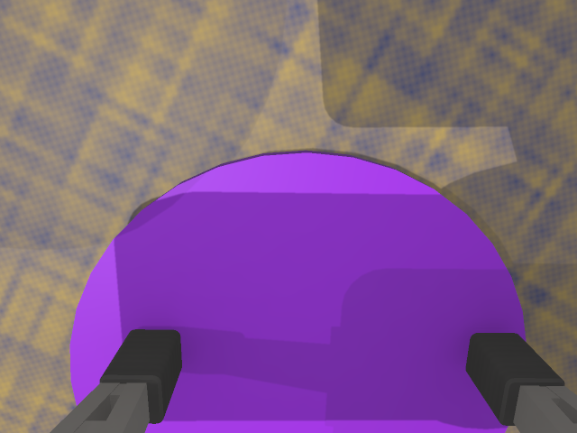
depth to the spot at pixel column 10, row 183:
8.7 cm
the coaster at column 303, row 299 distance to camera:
9.0 cm
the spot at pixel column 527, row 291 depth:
9.6 cm
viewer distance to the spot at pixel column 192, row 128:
8.5 cm
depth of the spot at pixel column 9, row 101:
8.3 cm
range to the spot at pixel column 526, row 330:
9.8 cm
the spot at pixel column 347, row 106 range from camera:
8.5 cm
